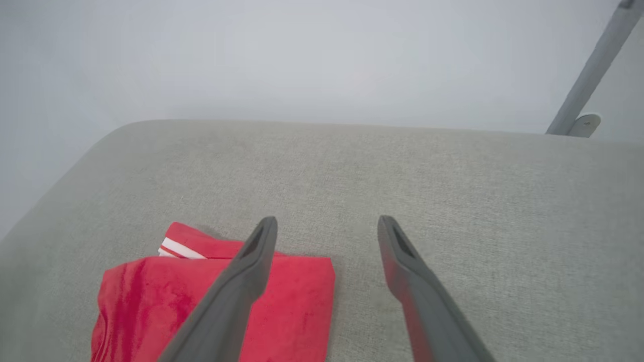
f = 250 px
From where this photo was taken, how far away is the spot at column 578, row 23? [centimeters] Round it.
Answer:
Looking through the camera, the spot at column 578, row 23 is about 34 cm away.
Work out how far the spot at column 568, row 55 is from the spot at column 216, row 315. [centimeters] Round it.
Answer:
The vector from the spot at column 568, row 55 to the spot at column 216, row 315 has a length of 57 cm.
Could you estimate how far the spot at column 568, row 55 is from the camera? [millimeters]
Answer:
The spot at column 568, row 55 is at a depth of 374 mm.
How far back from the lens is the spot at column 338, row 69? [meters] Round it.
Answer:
From the viewpoint of this photo, the spot at column 338, row 69 is 0.51 m away.
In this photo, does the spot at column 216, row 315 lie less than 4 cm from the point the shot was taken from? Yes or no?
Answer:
no
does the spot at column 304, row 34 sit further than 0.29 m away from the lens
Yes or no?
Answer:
yes
